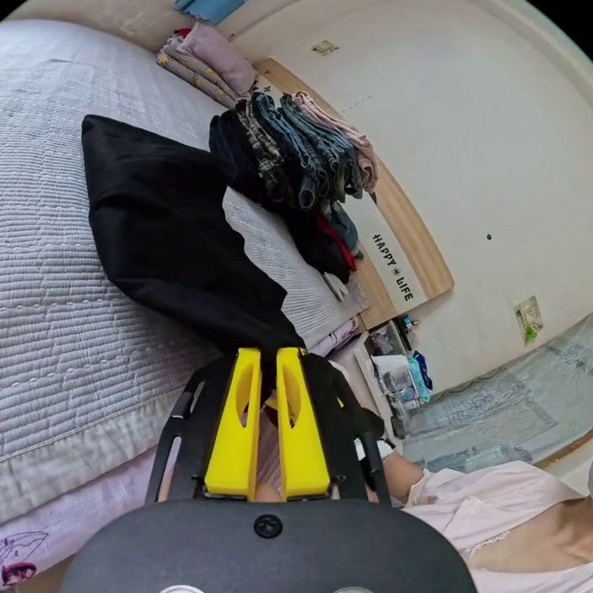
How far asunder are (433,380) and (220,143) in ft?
5.242

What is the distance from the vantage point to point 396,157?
1252 millimetres

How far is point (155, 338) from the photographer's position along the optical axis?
10.09 inches

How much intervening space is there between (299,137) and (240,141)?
0.652 ft

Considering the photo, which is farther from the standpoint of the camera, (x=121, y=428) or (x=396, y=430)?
(x=396, y=430)

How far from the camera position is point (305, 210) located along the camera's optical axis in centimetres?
89.1

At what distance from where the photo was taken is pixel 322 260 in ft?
3.354

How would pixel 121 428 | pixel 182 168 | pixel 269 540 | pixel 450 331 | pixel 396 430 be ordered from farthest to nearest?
1. pixel 450 331
2. pixel 396 430
3. pixel 182 168
4. pixel 121 428
5. pixel 269 540

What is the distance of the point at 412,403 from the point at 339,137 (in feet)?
4.366

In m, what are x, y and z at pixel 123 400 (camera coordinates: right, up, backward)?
(-0.177, -0.100, -0.185)

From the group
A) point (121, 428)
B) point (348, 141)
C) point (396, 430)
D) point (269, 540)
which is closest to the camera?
point (269, 540)

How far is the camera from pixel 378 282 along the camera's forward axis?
1.277 m

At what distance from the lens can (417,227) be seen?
48.45 inches

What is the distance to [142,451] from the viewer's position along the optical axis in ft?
0.557

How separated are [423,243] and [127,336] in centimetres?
138.1

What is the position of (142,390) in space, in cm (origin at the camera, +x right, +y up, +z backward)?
(-16.7, -9.7, -20.8)

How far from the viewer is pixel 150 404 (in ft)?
0.683

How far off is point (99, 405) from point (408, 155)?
1.669 metres

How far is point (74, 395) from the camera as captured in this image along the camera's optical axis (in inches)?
5.67

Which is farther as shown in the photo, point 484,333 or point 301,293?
point 484,333

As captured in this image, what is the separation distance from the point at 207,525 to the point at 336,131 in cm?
91.4

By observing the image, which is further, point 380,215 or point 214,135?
point 380,215

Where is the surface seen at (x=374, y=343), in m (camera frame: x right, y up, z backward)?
(0.429, -0.244, -1.239)
